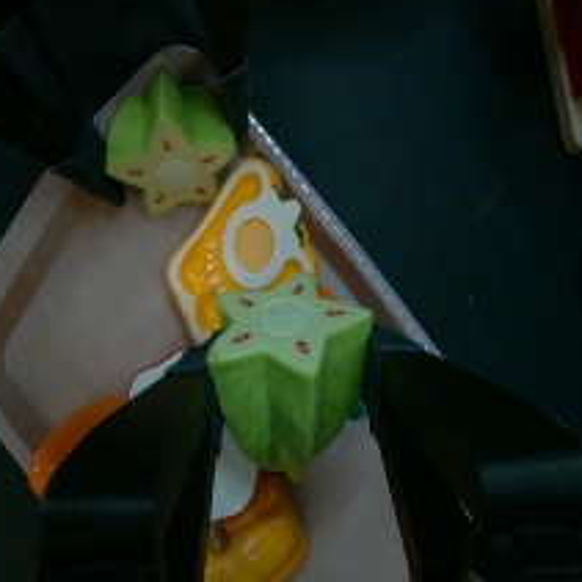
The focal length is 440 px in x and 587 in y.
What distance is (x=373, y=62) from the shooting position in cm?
19.8

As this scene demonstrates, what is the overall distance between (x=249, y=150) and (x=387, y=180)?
0.06 meters

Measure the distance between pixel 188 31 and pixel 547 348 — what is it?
192 mm

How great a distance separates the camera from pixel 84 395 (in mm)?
175

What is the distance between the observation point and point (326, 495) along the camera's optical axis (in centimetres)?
18.5

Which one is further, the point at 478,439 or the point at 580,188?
the point at 580,188

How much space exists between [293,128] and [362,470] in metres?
0.12

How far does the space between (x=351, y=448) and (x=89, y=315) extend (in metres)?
0.12

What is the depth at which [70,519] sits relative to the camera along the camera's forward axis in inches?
2.72

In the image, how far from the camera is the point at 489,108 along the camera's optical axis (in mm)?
202

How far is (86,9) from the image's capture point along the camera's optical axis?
0.19m

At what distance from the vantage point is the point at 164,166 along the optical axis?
16.1 centimetres

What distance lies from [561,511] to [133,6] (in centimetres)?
20.5

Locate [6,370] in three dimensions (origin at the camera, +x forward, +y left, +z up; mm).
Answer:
(171, 116, -25)

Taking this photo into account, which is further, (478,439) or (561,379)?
(561,379)

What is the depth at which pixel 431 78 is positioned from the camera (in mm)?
200

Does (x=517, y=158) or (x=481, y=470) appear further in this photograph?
(x=517, y=158)

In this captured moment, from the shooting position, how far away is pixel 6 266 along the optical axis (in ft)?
0.54

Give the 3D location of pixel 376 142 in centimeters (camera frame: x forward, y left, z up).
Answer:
(19.6, -3.8, 5.0)

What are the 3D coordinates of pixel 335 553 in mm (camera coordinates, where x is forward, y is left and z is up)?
(184, -19, -84)

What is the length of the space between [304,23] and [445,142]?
7.6 cm
